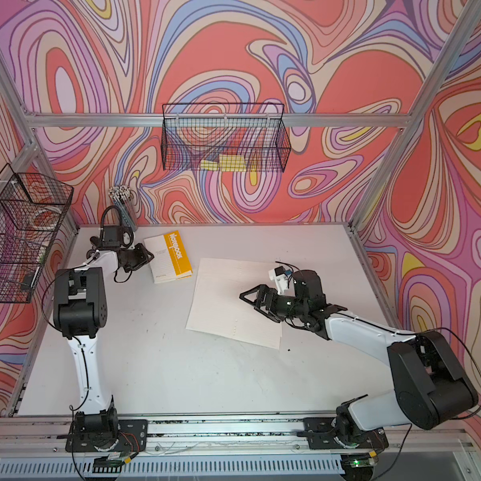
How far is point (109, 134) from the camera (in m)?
0.963
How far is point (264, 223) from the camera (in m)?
1.251
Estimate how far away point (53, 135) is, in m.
0.950
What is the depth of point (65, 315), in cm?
58.3
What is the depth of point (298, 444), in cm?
73.7
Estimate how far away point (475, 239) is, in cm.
71.5
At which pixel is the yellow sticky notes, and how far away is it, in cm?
(224, 163), 83.7 cm
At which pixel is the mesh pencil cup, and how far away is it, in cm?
(122, 195), 106.7 cm
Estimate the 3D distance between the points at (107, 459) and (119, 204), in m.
0.776
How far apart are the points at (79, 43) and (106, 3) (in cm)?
12.1
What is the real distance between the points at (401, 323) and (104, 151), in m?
1.163
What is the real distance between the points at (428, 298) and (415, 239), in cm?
18.4
